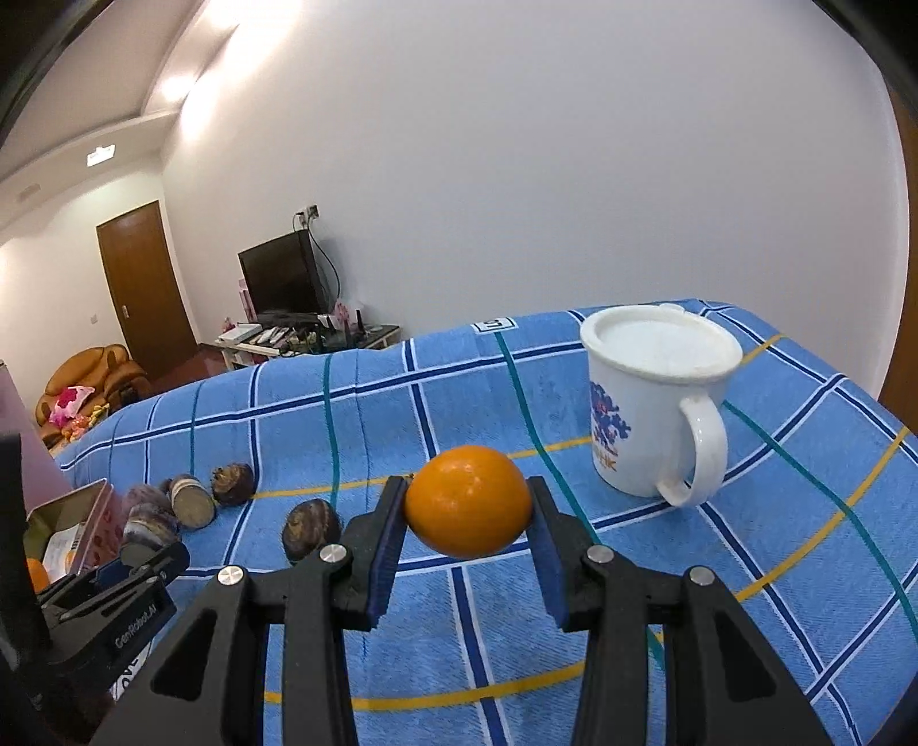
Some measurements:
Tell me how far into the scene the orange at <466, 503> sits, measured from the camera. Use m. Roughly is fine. 0.09 metres
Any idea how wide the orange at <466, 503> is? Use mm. 35 millimetres
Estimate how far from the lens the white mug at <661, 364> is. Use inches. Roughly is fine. 6 inches
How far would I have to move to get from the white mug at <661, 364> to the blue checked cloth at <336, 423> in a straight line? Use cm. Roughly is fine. 24 centimetres
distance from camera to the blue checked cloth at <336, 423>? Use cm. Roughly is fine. 28 centimetres
